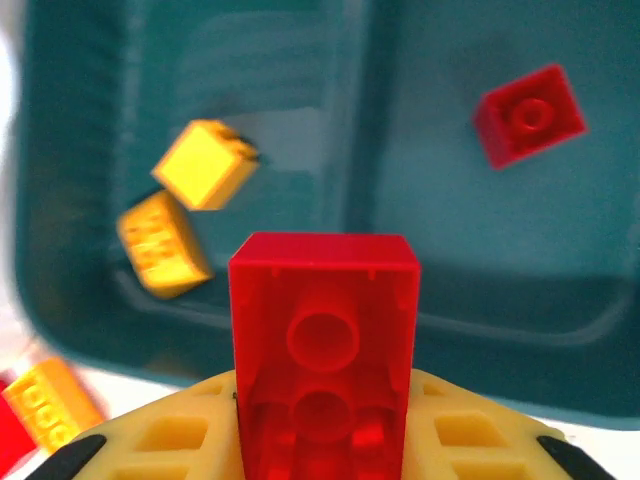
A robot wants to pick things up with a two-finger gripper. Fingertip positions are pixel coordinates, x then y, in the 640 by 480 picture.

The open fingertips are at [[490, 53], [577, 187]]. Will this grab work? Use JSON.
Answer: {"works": true}

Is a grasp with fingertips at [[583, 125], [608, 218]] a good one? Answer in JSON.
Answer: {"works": false, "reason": "slips"}

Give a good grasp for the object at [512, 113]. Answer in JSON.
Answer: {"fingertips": [[492, 66], [540, 192]]}

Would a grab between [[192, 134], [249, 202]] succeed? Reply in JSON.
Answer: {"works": true}

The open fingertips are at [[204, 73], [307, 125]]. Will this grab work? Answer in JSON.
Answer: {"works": false, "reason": "misses"}

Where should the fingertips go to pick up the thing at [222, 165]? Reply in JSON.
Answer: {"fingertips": [[173, 139], [272, 195]]}

